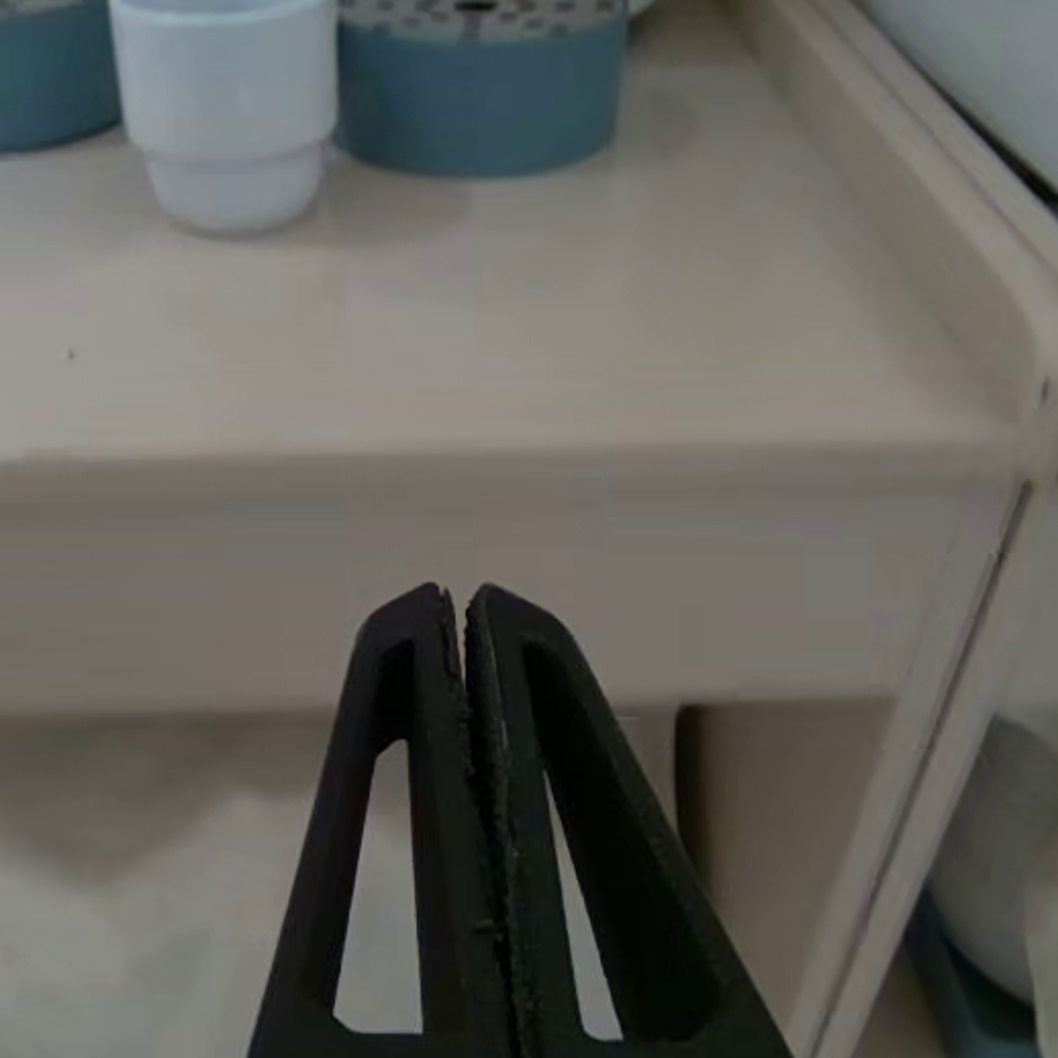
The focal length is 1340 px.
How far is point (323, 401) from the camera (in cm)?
38.1
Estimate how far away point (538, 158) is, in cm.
49.7
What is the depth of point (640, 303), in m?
0.42
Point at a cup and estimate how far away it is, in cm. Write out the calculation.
Location: (223, 88)
Edge pixels: (121, 100), (335, 100)
Size in pixels = 335 - 121 = 214 px
Real size: about 7.1 cm
Distance = focal length * real size / size in pixels = 1340 * 7.1 / 214 = 44.5 cm
